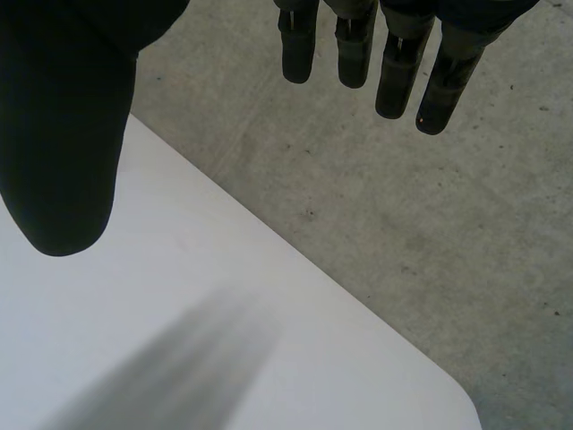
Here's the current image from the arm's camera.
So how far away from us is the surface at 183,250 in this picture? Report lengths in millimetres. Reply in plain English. The surface at 183,250 has a depth from the camera of 466 millimeters.
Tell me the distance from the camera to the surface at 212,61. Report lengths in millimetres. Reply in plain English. The surface at 212,61 appears at a camera distance of 691 millimeters.
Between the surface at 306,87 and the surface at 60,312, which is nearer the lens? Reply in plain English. In the depth comparison of the surface at 60,312 and the surface at 306,87, the closer one is the surface at 60,312.
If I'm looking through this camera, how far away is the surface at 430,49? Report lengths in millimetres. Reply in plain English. The distance between the lens and the surface at 430,49 is 575 millimeters.
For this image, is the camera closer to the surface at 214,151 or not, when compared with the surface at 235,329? Nope.
